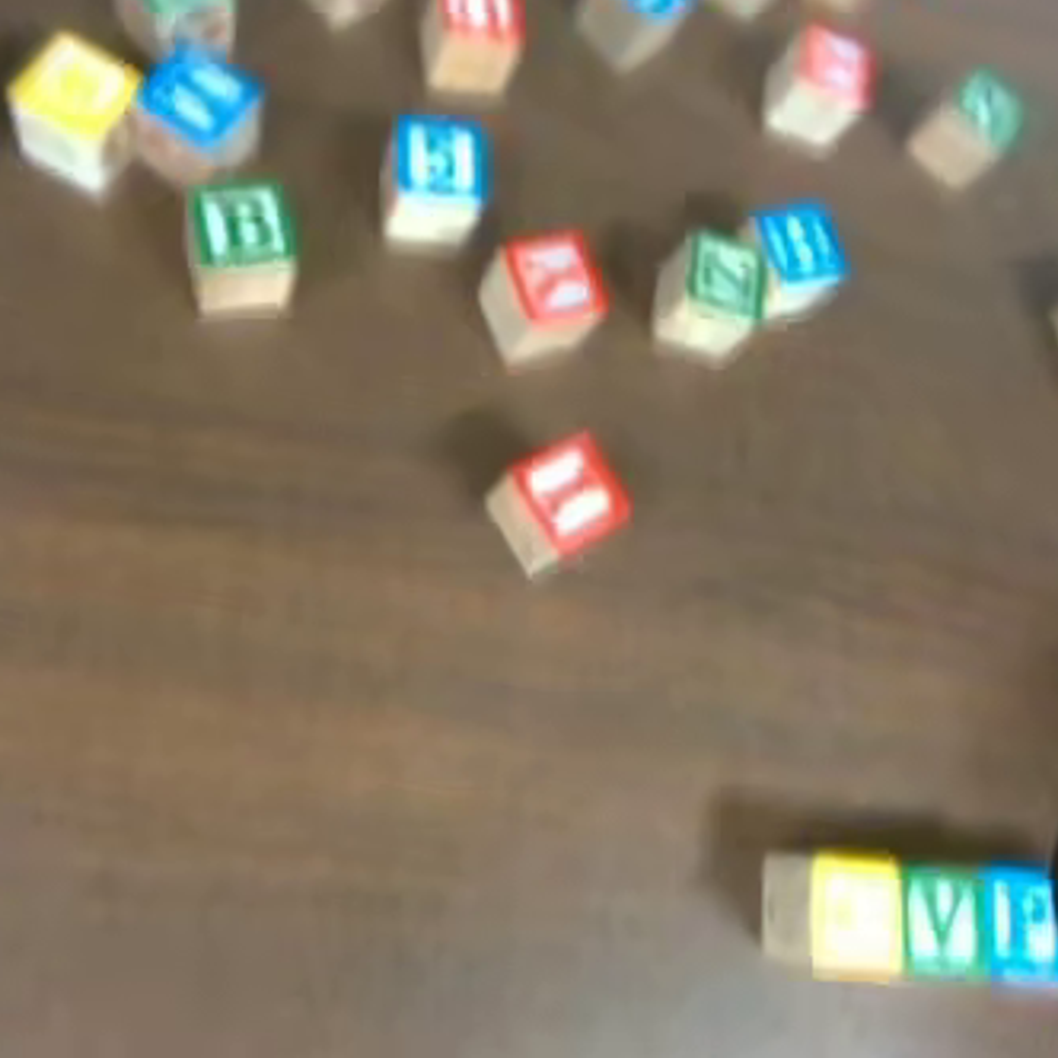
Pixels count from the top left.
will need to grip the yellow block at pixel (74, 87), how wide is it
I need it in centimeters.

3.2

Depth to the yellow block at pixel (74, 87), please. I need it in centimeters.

32.4

